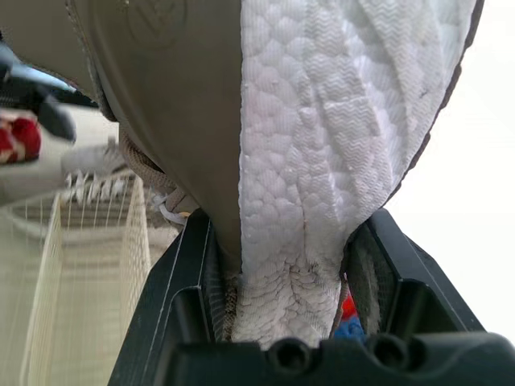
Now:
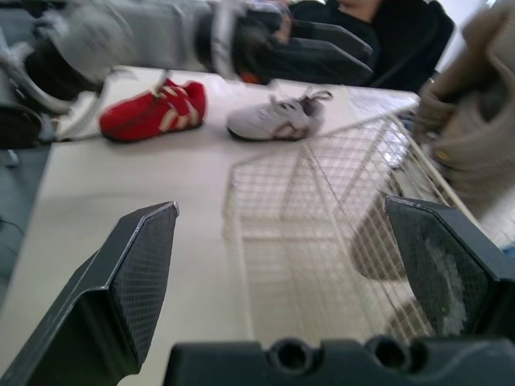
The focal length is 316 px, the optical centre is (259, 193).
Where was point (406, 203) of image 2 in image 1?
on the gripper
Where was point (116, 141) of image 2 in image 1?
out of view
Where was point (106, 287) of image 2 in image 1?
on the gripper
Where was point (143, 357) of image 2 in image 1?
on the gripper
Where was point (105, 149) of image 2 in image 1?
out of view
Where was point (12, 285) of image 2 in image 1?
out of view
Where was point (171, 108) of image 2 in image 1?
out of view
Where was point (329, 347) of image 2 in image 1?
on the gripper
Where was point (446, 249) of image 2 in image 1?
on the gripper
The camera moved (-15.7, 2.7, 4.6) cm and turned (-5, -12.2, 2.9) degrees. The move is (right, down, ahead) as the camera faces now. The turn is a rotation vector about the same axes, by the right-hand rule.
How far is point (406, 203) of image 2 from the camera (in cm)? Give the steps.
Same point in image 1: it moves with the camera, so can't triangulate
Depth ≈ 9.2 cm
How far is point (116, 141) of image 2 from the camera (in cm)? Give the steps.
Same point in image 1: out of view, so can't triangulate
Depth ≈ 44.2 cm
